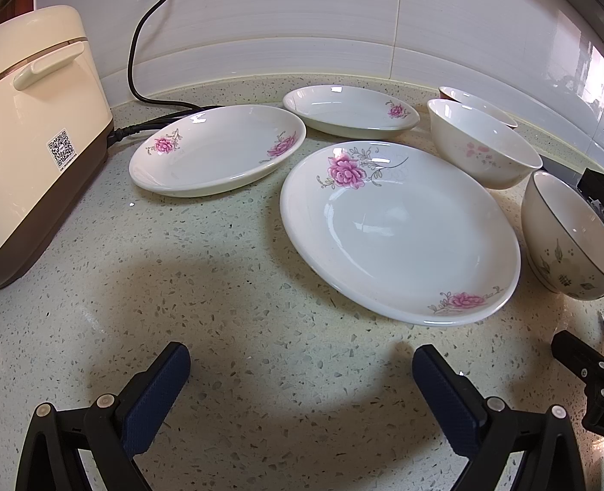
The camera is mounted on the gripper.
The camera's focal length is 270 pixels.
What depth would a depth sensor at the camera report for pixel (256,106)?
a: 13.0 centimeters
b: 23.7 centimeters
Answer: b
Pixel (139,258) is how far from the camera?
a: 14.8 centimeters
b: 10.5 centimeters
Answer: a
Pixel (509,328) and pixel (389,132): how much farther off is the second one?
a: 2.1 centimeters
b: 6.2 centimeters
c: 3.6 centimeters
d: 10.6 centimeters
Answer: d
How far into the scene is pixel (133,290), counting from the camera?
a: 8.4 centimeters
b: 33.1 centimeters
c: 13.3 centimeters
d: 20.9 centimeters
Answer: c
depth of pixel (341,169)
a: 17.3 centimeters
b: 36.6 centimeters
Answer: a
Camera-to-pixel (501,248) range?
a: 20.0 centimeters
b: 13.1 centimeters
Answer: b
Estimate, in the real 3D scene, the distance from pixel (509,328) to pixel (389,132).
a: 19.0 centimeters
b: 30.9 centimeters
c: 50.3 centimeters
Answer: a
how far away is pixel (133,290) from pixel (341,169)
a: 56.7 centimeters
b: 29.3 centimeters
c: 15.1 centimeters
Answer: c
